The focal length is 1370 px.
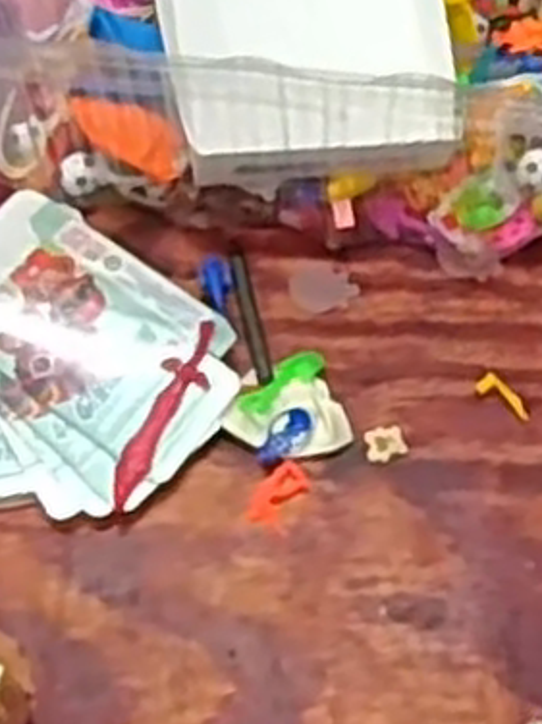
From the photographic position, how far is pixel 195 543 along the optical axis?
2.007ft

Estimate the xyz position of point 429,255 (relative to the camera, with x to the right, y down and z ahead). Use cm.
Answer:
(8.0, -5.3, 68.7)

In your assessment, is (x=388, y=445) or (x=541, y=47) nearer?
(x=388, y=445)

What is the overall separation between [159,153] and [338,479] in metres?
0.179

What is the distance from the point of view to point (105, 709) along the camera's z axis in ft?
1.895

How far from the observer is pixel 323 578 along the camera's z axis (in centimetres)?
60.4

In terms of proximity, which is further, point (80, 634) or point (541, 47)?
point (541, 47)

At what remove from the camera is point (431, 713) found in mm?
574

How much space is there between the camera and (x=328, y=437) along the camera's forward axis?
0.630 m

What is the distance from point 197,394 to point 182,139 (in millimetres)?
124

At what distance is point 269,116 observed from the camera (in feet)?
2.027

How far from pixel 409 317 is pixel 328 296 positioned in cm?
4.1

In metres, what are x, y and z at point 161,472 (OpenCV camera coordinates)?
(-0.049, 0.048, 0.620)

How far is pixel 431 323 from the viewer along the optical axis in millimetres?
667

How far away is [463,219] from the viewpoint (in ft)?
2.187

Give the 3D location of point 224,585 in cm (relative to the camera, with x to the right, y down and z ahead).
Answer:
(-2.0, 9.5, 60.2)

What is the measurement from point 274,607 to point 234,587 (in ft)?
0.063

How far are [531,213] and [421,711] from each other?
0.241 meters

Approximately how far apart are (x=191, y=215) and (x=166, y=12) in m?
0.106

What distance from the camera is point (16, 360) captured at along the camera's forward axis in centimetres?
63.4
